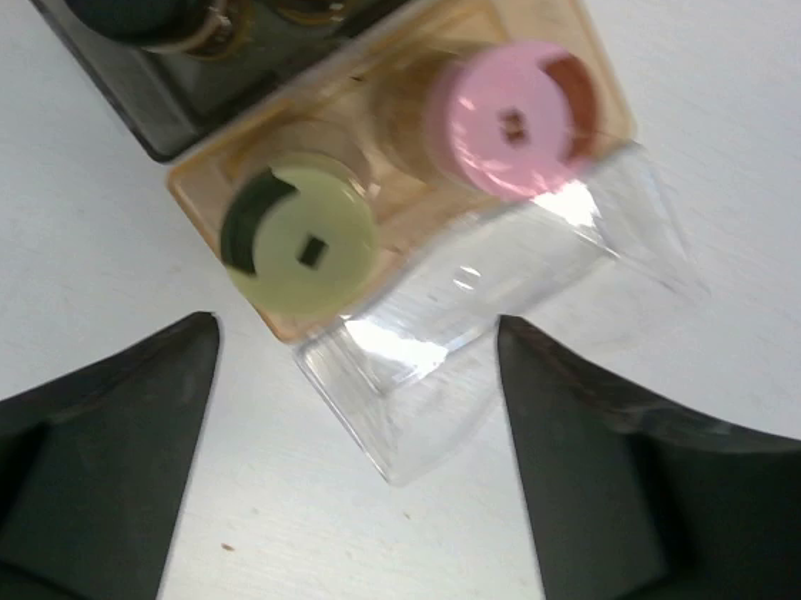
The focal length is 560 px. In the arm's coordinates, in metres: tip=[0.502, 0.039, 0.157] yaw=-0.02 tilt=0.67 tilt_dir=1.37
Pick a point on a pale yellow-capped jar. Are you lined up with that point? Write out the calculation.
Pale yellow-capped jar: pixel (298, 238)
Going straight down, the gripper lands at: (348, 302)
Error right in the picture ≈ -0.014 m
Error up in the picture ≈ 0.021 m
Picture right, in the arm's axes = (cos(yaw), sin(yaw)) = (cos(-0.02), sin(-0.02)) = (1.000, -0.020)
Picture up, in the arm's axes = (-sin(yaw), cos(yaw)) = (0.020, 1.000)
Move = error right × picture right + error up × picture up = -0.014 × (1.000, -0.020) + 0.021 × (0.020, 1.000) = (-0.014, 0.021) m
New position = tip + move = (0.502, 0.039) + (-0.014, 0.021) = (0.488, 0.060) m
Length of the move = √((-0.014)² + 0.021²) = 0.025 m
Lined up (within 0.02 m)? 0.025 ≥ 0.02, so no
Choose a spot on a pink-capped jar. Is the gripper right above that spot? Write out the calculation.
Pink-capped jar: pixel (508, 117)
Going straight down, the gripper lands at: (348, 302)
Error right in the picture ≈ 0.045 m
Error up in the picture ≈ 0.055 m
Picture right, in the arm's axes = (cos(yaw), sin(yaw)) = (cos(-0.02), sin(-0.02)) = (1.000, -0.020)
Picture up, in the arm's axes = (-sin(yaw), cos(yaw)) = (0.020, 1.000)
Move = error right × picture right + error up × picture up = 0.045 × (1.000, -0.020) + 0.055 × (0.020, 1.000) = (0.046, 0.054) m
New position = tip + move = (0.502, 0.039) + (0.046, 0.054) = (0.548, 0.093) m
Length of the move = √(0.046² + 0.054²) = 0.071 m
Lined up (within 0.02 m)? 0.071 ≥ 0.02, so no
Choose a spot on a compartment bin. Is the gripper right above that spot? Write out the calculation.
Compartment bin: pixel (515, 294)
Going straight down, the gripper lands at: (348, 302)
Error right in the picture ≈ 0.098 m
Error up in the picture ≈ -0.032 m
Picture right, in the arm's axes = (cos(yaw), sin(yaw)) = (cos(-0.02), sin(-0.02)) = (1.000, -0.020)
Picture up, in the arm's axes = (-sin(yaw), cos(yaw)) = (0.020, 1.000)
Move = error right × picture right + error up × picture up = 0.098 × (1.000, -0.020) + (-0.032) × (0.020, 1.000) = (0.097, -0.034) m
New position = tip + move = (0.502, 0.039) + (0.097, -0.034) = (0.599, 0.005) m
Length of the move = √(0.097² + (-0.034)²) = 0.103 m
Lined up (within 0.02 m)? 0.103 ≥ 0.02, so no
